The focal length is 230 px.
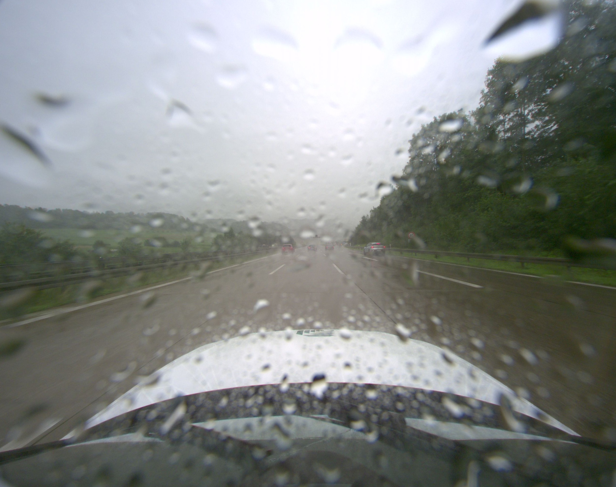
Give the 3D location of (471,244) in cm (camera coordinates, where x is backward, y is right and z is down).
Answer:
(-2113, 1463, 17)

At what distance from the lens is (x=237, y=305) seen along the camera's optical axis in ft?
19.5

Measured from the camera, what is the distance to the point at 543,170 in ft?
39.5

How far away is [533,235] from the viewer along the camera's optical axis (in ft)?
50.4

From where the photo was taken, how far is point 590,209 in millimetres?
10924

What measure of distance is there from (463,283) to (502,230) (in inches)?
513

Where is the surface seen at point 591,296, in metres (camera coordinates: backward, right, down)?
(-5.95, 7.21, 1.39)

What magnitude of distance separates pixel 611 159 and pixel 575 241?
5.68 metres

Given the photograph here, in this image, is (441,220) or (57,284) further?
(441,220)

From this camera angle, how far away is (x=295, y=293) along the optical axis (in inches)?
284

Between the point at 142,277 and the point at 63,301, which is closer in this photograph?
the point at 63,301

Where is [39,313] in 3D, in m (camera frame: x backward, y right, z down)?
(-5.84, -6.92, 1.77)

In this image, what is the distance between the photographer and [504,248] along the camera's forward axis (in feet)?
59.3

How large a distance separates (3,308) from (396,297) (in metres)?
9.67

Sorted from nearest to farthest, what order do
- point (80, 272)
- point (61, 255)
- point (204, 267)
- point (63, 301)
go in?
point (63, 301)
point (80, 272)
point (204, 267)
point (61, 255)

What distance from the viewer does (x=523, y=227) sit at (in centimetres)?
1656

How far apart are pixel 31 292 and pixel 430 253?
26926 millimetres

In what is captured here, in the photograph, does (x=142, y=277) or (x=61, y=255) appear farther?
(x=61, y=255)

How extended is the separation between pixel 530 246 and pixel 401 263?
11.2m

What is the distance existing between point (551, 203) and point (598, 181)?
8.56 feet

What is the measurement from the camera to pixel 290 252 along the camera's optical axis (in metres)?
35.5

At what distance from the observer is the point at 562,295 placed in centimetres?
614

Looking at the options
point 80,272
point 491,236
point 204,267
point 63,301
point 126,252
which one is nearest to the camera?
point 63,301
